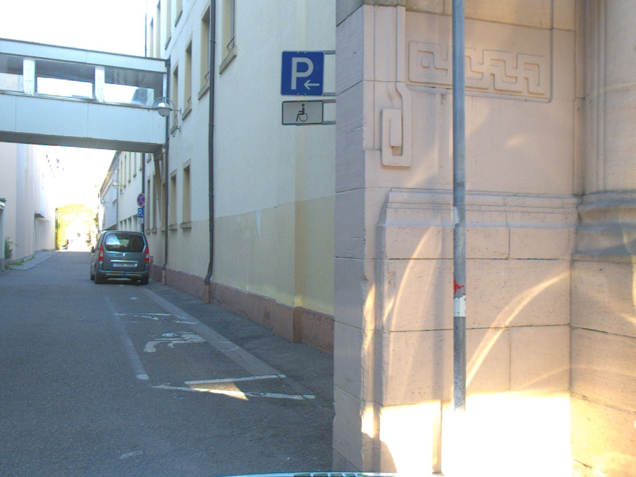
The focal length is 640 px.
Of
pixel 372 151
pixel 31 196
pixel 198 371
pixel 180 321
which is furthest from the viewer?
pixel 31 196

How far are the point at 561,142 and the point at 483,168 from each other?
22.2 inches

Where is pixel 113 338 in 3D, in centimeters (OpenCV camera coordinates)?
(-265, 123, 829)

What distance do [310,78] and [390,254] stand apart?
333 cm

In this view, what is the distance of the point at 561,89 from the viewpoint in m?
3.68

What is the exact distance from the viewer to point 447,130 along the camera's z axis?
340 cm

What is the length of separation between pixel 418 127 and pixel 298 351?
14.6ft

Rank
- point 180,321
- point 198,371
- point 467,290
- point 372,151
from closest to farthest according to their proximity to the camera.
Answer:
1. point 467,290
2. point 372,151
3. point 198,371
4. point 180,321

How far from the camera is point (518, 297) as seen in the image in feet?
11.3

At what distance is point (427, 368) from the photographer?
324 cm

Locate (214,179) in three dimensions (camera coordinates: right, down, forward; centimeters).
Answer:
(-224, -121, 1380)

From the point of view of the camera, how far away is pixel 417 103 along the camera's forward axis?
333cm

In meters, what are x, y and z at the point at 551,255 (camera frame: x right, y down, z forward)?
(1.28, 0.09, 3.53)

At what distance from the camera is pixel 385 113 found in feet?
10.7

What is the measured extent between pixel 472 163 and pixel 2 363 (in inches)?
209

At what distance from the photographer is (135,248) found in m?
21.8

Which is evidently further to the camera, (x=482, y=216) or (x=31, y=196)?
(x=31, y=196)

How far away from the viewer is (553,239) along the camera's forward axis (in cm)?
356

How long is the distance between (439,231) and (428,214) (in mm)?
105

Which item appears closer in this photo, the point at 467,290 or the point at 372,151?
the point at 467,290

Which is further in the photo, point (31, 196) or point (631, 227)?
point (31, 196)

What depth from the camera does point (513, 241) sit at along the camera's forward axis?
343cm

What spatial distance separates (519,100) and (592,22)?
0.68m
